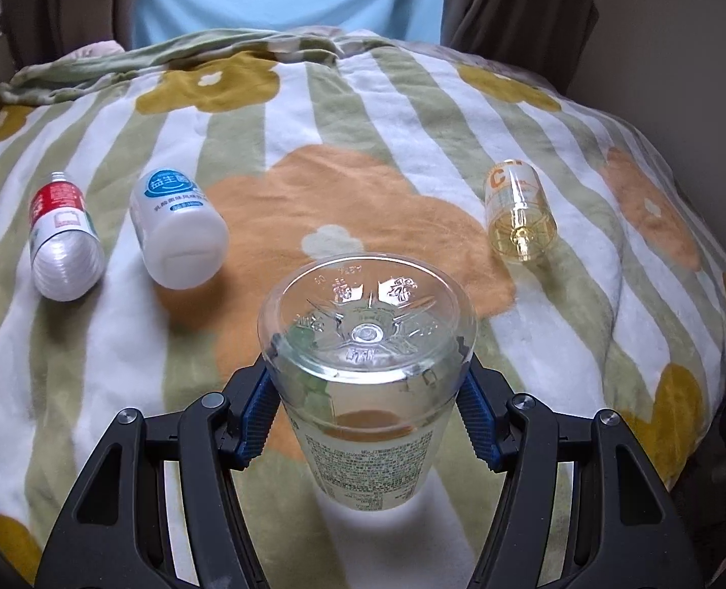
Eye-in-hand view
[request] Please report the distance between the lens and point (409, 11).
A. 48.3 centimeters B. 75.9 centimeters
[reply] B
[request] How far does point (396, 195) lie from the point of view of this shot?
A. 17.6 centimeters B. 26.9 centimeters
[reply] B
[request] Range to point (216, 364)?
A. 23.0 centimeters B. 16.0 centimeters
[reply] B
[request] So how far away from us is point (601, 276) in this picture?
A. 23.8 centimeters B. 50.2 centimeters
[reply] A
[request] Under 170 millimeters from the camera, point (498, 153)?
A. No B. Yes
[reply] A
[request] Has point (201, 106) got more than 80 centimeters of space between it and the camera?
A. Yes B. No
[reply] B
